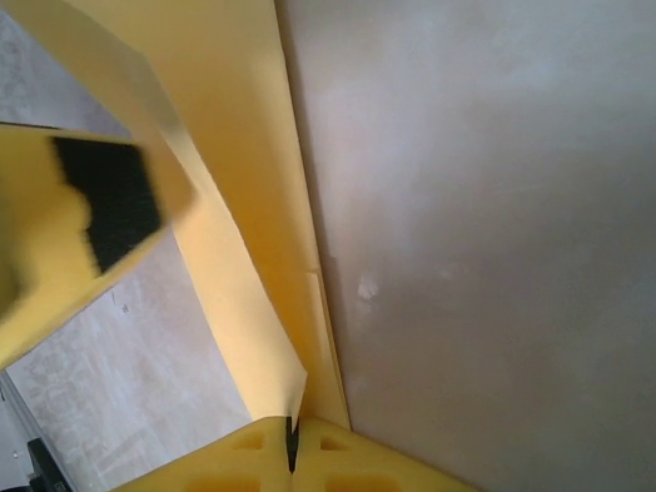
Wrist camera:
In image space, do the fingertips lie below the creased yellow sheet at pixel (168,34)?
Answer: Yes.
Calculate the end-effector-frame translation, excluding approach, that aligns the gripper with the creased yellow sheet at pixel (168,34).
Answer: Shift 2.0 centimetres left and 7.1 centimetres up.
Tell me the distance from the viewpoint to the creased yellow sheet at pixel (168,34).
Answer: The camera is 7.7 centimetres from the creased yellow sheet at pixel (168,34).
